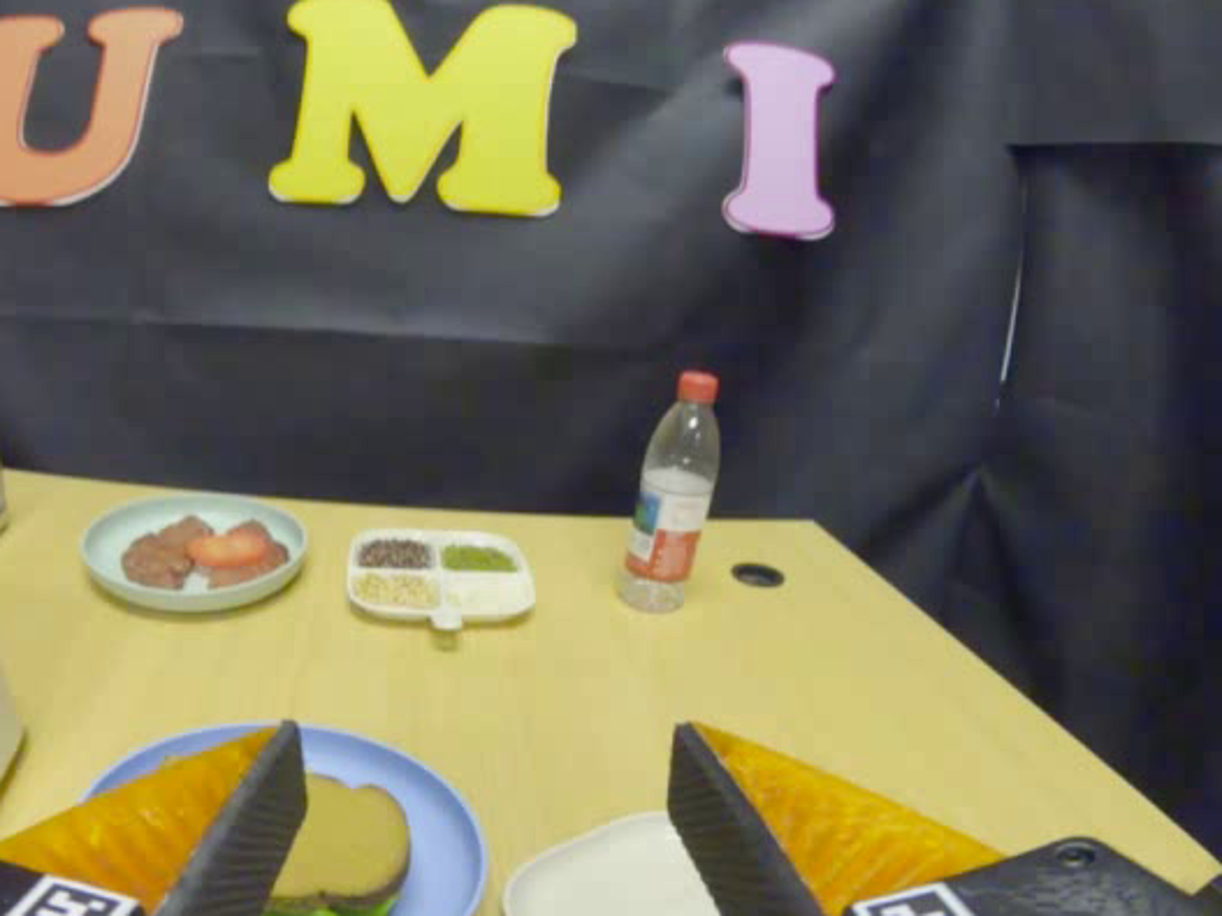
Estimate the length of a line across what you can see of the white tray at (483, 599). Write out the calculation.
True size ≈ 16.1 cm
Opposite edges: (345, 576), (533, 582)
Size in pixels = √((533 − 345)² + (582 − 576)²) = 188 px
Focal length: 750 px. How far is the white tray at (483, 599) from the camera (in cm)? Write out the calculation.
Depth = focal length × true size / size in pixels = 750 × 16.1 / 188 = 64.2 cm
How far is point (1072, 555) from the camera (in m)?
0.803
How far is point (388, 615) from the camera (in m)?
0.561
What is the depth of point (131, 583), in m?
0.508
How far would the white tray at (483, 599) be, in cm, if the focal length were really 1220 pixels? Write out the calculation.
Depth = focal length × true size / size in pixels = 1220 × 16.1 / 188 = 104.5 cm
